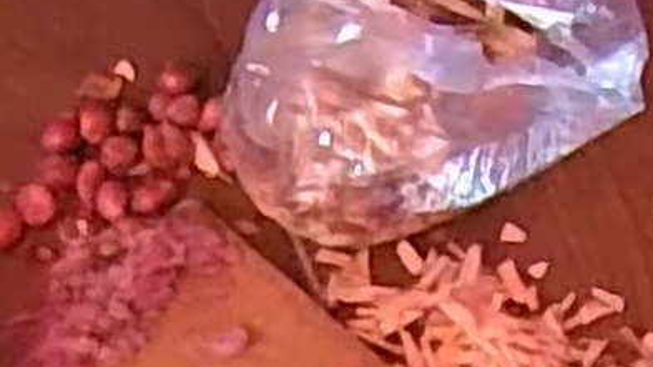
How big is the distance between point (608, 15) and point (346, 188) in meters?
0.153

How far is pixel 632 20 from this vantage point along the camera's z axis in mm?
543

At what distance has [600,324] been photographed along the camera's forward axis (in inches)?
25.17

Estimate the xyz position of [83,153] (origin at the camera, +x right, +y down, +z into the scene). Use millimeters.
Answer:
(-126, -16, 689)

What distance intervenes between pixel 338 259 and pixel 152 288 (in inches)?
3.73

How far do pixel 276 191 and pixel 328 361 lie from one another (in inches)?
3.40

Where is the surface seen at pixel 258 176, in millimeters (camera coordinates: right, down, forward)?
(-33, -3, 634)

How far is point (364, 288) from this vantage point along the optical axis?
2.154ft

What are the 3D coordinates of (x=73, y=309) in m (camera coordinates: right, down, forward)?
(-0.125, 0.063, 0.657)

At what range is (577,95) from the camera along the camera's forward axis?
0.571 m

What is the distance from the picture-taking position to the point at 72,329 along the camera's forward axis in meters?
0.653

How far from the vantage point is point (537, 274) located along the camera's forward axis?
653 mm

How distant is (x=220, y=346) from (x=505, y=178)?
165mm

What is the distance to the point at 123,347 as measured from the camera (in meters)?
0.649

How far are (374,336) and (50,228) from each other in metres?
0.178

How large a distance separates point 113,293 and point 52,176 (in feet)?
0.246

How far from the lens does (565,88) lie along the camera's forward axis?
570mm

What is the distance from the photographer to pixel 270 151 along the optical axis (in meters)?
0.619
